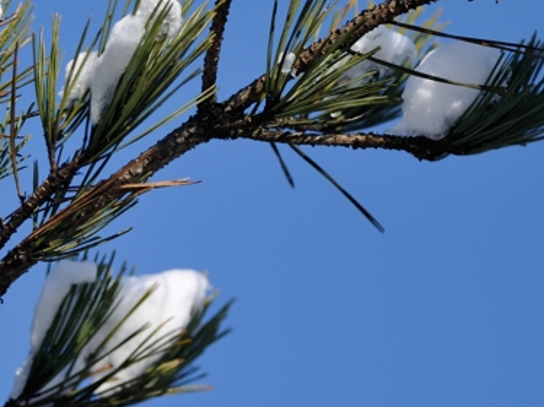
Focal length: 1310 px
Physically, the clump of snow seen at x=122, y=322 is about 93 millimetres in length.
